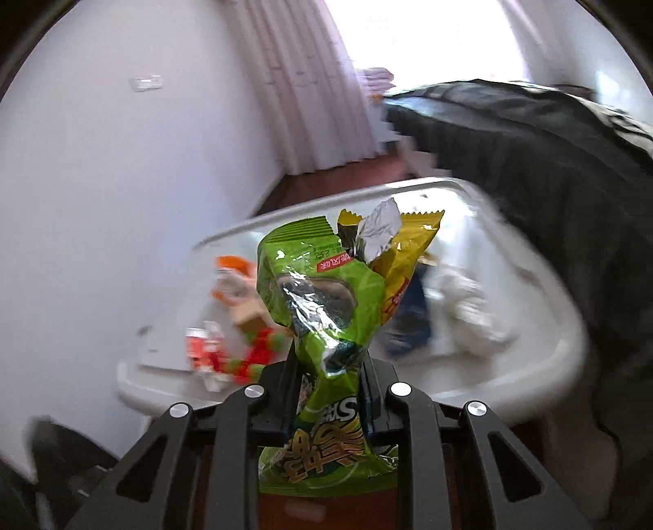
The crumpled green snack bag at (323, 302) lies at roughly 9 cm from the camera.
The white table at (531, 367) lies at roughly 15 cm from the camera.
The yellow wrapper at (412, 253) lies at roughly 9 cm from the camera.
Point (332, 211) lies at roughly 47 cm from the camera.
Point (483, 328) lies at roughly 17 cm from the camera.
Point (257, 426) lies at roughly 6 cm from the camera.
